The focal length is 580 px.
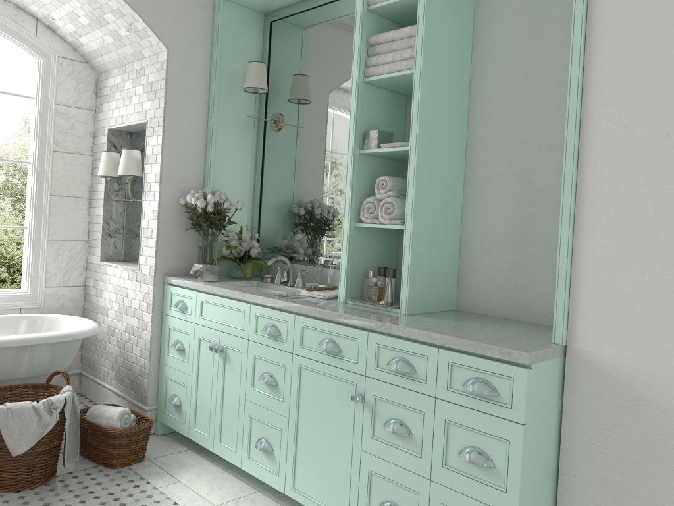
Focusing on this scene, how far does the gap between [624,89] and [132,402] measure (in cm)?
378

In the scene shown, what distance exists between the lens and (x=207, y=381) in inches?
147

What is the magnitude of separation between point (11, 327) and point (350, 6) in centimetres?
339

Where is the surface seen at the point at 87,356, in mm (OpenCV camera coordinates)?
(-2106, 1076, 4918)

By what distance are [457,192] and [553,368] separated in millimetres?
1181

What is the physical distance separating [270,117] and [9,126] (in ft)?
21.4

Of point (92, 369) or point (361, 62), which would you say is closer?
point (361, 62)

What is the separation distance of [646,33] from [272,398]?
2.50m

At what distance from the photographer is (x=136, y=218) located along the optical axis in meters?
4.76

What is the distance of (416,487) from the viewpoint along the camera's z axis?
253cm

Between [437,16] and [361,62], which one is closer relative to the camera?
[437,16]

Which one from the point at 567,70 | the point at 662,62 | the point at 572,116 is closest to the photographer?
the point at 662,62

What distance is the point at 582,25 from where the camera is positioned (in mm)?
2378

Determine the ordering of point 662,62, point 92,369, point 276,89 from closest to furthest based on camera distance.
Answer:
point 662,62 < point 276,89 < point 92,369

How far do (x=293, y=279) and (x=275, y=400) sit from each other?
99 cm

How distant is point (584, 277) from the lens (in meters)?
2.35

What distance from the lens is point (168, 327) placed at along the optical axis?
411 centimetres

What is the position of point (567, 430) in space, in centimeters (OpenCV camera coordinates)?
(94, 82, 238)

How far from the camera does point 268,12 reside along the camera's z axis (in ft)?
15.1

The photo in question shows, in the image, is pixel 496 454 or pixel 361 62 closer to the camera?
pixel 496 454

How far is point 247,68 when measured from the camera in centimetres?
454

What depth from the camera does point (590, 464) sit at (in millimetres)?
2305

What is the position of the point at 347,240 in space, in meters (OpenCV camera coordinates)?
(0.06, 0.07, 3.28)
